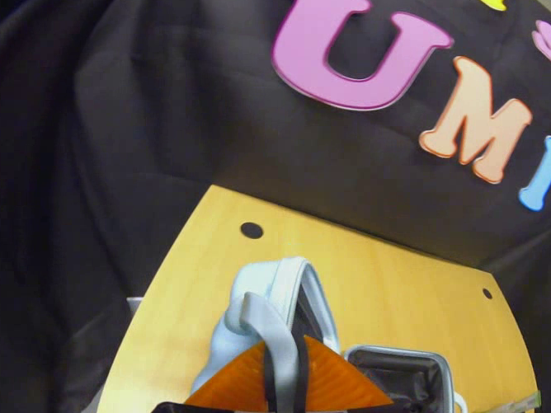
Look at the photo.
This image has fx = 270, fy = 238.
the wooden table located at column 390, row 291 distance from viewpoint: 54 centimetres
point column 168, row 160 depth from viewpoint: 63 centimetres
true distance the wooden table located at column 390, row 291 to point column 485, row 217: 43 centimetres
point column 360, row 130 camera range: 53 centimetres
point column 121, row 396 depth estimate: 21 centimetres
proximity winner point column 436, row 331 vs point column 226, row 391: point column 226, row 391
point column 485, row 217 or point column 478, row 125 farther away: point column 485, row 217
